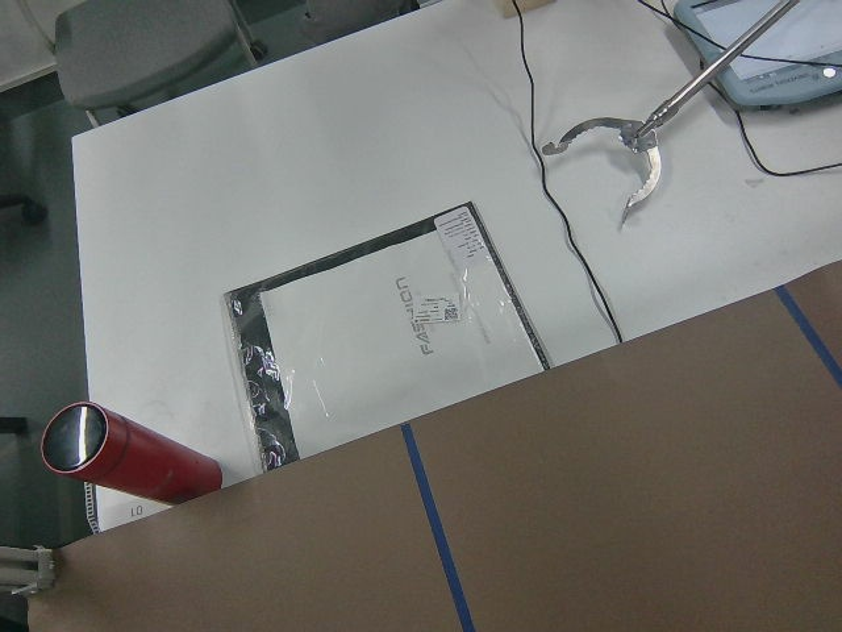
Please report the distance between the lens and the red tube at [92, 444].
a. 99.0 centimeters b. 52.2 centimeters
b.
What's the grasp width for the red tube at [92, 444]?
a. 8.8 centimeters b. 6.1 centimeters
b.
